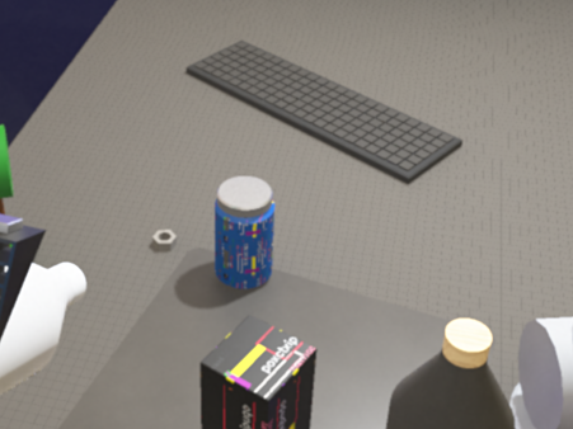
The box at 256,427 and the keyboard at 327,111: which one is nearer to the camera? the box
So how far away from us is pixel 319,372 in this picture (cm)? 103.7 cm
is pixel 541,86 more distant from the lens than the jar at 244,232 yes
What depth does the camera see pixel 236,217 at (cm)? 106.9 cm
Which one is farther, camera-wise: pixel 254,70 or pixel 263,250? pixel 254,70
